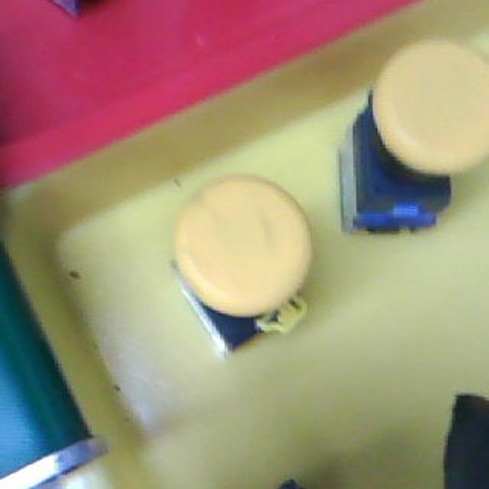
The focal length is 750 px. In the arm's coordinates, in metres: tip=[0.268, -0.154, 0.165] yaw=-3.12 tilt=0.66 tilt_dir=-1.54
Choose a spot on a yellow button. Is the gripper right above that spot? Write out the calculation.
Yellow button: pixel (242, 233)
Spot straight below the gripper: (212, 479)
Gap right in the picture ≈ 0.009 m
Gap up in the picture ≈ 0.062 m
Picture right, in the arm's axes = (cos(yaw), sin(yaw)) = (cos(-3.12), sin(-3.12)) = (-1.000, -0.022)
Picture up, in the arm's axes = (-sin(yaw), cos(yaw)) = (0.022, -1.000)
Move = gap right × picture right + gap up × picture up = 0.009 × (-1.000, -0.022) + 0.062 × (0.022, -1.000) = (-0.008, -0.062) m
New position = tip + move = (0.268, -0.154) + (-0.008, -0.062) = (0.260, -0.216) m
Distance to move = √((-0.008)² + (-0.062)²) = 0.063 m
Lined up (within 0.02 m)? 0.063 ≥ 0.02, so no
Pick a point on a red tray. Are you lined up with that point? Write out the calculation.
Red tray: pixel (37, 84)
Spot straight below the gripper: (212, 479)
Gap right in the picture ≈ -0.064 m
Gap up in the picture ≈ 0.146 m
Picture right, in the arm's axes = (cos(yaw), sin(yaw)) = (cos(-3.12), sin(-3.12)) = (-1.000, -0.022)
Picture up, in the arm's axes = (-sin(yaw), cos(yaw)) = (0.022, -1.000)
Move = gap right × picture right + gap up × picture up = -0.064 × (-1.000, -0.022) + 0.146 × (0.022, -1.000) = (0.067, -0.145) m
New position = tip + move = (0.268, -0.154) + (0.067, -0.145) = (0.335, -0.299) m
Distance to move = √(0.067² + (-0.145)²) = 0.160 m
Lined up (within 0.02 m)? 0.160 ≥ 0.02, so no
